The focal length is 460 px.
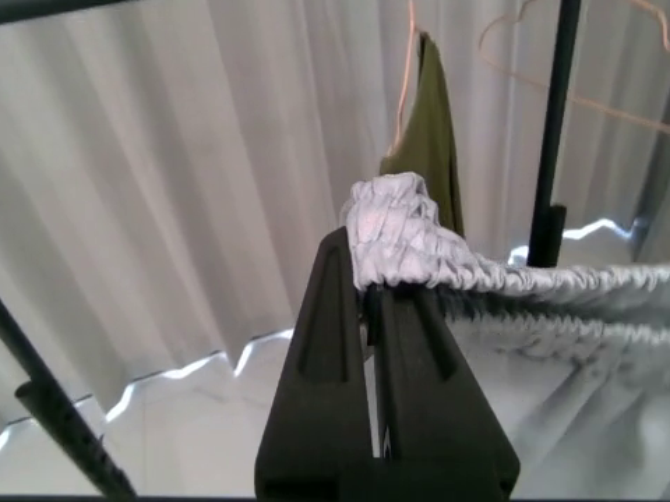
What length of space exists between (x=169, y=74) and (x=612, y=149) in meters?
1.542

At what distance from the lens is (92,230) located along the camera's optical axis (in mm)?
1190

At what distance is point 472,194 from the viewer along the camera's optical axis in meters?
1.593

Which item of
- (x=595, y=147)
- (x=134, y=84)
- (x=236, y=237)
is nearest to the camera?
(x=134, y=84)

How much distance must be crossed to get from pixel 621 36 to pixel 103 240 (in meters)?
1.678

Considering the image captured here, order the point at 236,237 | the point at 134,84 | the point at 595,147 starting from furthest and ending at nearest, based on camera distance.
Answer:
the point at 595,147 → the point at 236,237 → the point at 134,84

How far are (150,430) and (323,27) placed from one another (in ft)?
3.998

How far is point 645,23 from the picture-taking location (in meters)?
1.438

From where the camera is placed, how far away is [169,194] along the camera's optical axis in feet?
3.953

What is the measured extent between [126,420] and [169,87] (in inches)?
38.72

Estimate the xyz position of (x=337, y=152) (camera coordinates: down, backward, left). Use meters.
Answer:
(-0.279, -1.294, -0.002)

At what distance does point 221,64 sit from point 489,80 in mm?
784

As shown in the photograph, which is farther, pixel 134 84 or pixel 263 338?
pixel 263 338

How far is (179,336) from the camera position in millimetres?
1447

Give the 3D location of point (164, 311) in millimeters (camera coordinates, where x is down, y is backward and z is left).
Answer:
(186, -1379, 529)

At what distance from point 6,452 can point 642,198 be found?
2.330 m

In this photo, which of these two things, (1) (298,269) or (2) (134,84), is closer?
(2) (134,84)

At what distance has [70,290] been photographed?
4.063ft

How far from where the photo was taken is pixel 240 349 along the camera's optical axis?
59.79 inches

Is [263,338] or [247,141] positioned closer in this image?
[247,141]

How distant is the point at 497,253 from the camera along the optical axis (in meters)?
1.731

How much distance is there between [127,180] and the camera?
1161 millimetres

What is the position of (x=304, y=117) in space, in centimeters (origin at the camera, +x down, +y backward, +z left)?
(-35.9, -122.2, 8.4)
